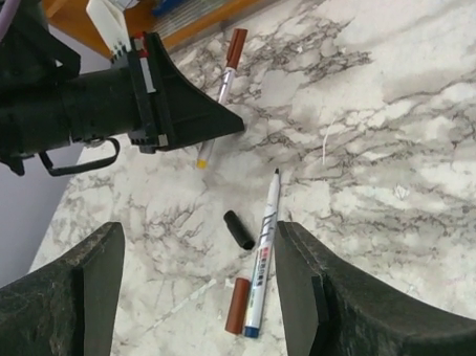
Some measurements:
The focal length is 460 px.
Operator: What lateral offset separates the black cap located at <238, 229> from the gripper's fingertips?
(1) right: 1 in (2) left: 1 in
Robot: 1
Operator: Given the gripper's current pointing direction, how far ahead of the fingertips is the black cap located at <238, 229>?
(1) 5 in (2) 9 in
Robot: 1
Operator: Give the distance from the end effector fingertips to the uncapped pen located at <262, 250>.
(1) 8 in (2) 4 in
Robot: 1
Operator: Is the gripper going to be short of the loose red-brown cap located at <236, 305> even after moving 5.9 in in the direction it points?
(1) No (2) Yes
Robot: 1
Operator: Gripper needs to go left or right to reach the loose red-brown cap located at <236, 305>?
(1) right (2) left
Robot: 1
